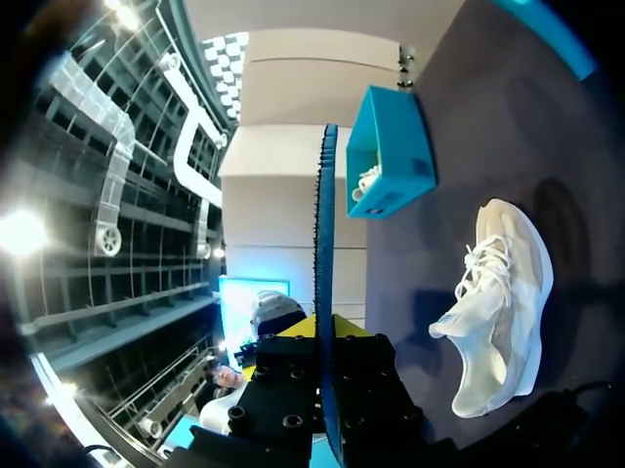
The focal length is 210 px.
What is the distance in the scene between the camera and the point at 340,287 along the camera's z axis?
2040 millimetres

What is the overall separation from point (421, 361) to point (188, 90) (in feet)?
20.856

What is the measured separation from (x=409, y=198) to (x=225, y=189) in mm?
1694

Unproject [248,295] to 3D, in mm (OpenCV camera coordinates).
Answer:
(-661, 478, 1625)

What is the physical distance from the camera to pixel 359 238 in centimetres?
204.2

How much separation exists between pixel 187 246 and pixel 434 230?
7197 millimetres

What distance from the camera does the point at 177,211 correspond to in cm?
494.8

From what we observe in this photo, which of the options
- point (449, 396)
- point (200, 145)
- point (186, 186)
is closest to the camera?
point (449, 396)

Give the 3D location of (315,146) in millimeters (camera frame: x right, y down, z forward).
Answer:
(-99, -909, 1859)

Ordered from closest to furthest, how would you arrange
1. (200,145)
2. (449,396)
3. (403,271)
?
(449,396) < (403,271) < (200,145)

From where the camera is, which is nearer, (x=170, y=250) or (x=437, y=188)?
(x=437, y=188)

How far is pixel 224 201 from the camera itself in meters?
1.753

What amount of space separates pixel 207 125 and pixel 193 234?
3.507 m

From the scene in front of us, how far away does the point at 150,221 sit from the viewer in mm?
3851

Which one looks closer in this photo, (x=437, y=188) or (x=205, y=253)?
(x=437, y=188)

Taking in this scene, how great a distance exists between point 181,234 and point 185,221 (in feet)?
1.386

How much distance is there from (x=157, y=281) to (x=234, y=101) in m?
5.613

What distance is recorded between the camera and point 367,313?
2.965ft

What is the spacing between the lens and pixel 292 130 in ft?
6.390

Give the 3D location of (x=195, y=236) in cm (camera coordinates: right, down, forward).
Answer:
(-428.6, -11.7, 581.0)

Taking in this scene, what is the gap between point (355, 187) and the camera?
77.0 centimetres

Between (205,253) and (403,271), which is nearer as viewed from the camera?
(403,271)

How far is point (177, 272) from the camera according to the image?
5.277 metres
